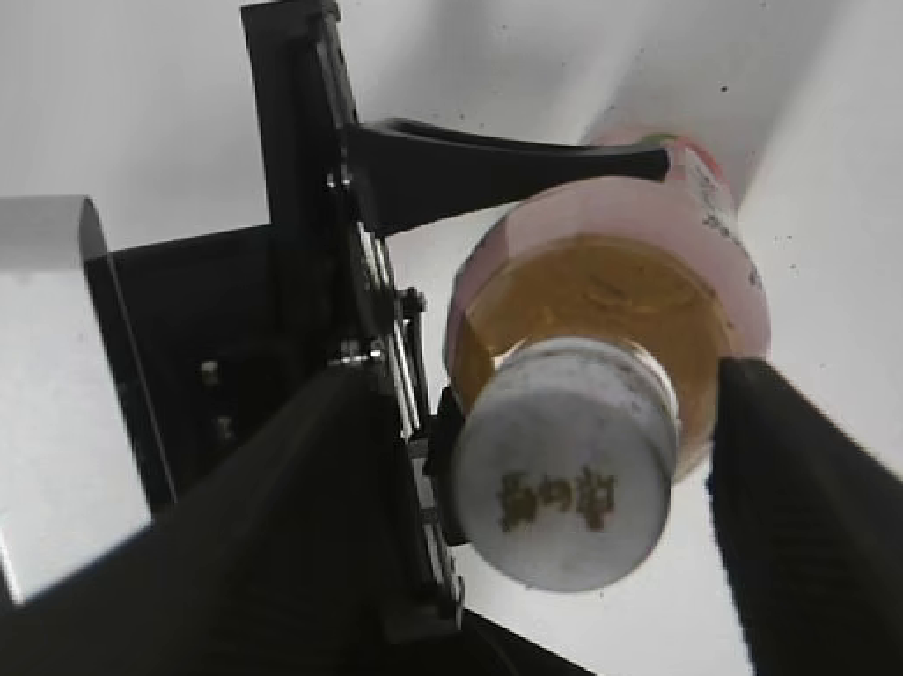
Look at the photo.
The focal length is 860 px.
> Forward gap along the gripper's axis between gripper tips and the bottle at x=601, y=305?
Roughly 19 millimetres.
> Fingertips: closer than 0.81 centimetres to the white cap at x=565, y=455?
No
